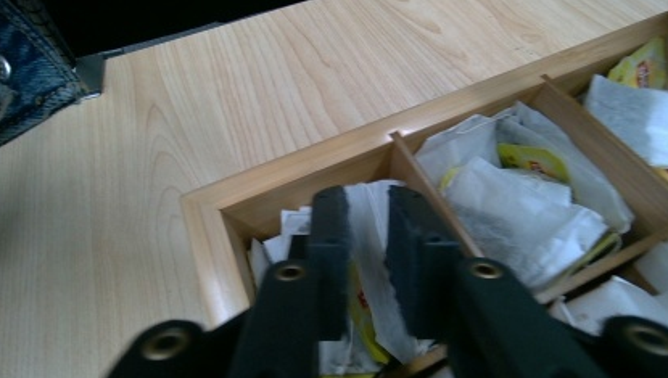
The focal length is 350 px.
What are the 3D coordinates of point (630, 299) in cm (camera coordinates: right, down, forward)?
(8.3, 3.1, 9.7)

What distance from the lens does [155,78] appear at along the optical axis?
266 mm

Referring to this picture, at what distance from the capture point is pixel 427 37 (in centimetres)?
27.1

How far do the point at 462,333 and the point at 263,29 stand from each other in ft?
0.940

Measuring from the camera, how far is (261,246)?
0.127m

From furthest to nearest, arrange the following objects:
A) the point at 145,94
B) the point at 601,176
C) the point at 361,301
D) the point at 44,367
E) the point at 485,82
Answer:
the point at 145,94 > the point at 44,367 > the point at 485,82 > the point at 601,176 > the point at 361,301

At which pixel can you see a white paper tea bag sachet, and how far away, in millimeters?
(374,262), 98 millimeters

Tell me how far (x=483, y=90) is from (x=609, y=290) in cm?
8.1

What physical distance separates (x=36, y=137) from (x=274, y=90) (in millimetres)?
167

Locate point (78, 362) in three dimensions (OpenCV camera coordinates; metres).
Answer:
(-0.121, 0.082, 0.164)

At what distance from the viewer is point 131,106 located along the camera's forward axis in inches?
9.88

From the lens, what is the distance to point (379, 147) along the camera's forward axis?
0.127 meters

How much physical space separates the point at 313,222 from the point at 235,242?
50 millimetres

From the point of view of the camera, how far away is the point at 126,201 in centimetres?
20.9

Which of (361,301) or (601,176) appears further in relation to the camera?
(601,176)

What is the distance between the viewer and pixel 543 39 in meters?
0.263

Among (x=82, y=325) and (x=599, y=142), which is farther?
(x=82, y=325)

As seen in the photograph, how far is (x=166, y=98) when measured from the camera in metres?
0.253
